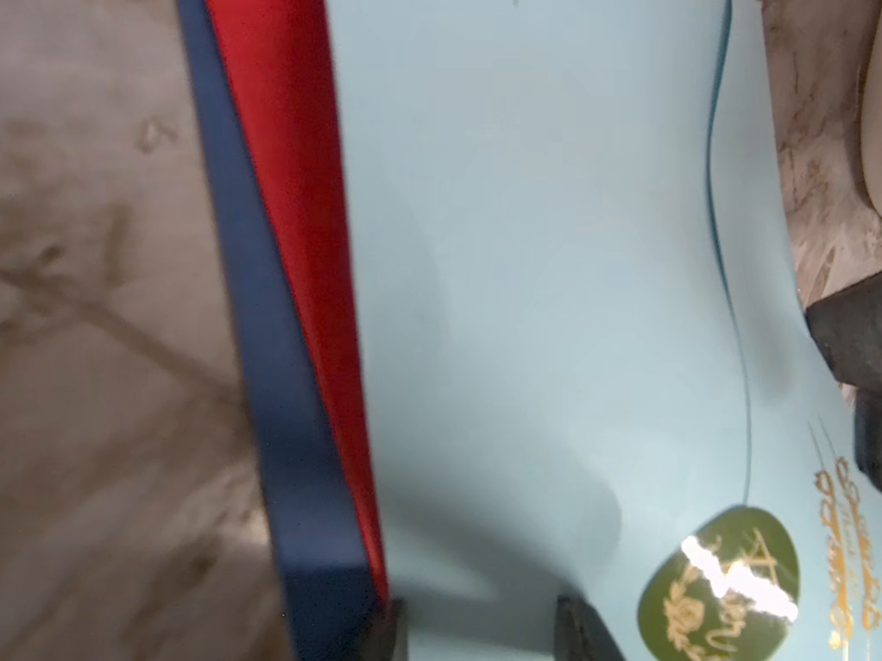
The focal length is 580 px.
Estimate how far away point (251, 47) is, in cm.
6.6
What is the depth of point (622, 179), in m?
0.10
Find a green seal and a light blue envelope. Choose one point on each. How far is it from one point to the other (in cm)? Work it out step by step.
Green seal: pixel (720, 597), depth ~ 9.3 cm
Light blue envelope: pixel (535, 72), depth ~ 8.8 cm
Offset across the image ~ 8.3 cm
Depth offset = 9.3 - 8.8 = 0.5 cm
Straight-line distance = sqrt(offset across the image**2 + depth offset**2) = sqrt(8.3**2 + 0.5**2) = 8.3 cm
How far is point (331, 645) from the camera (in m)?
0.09
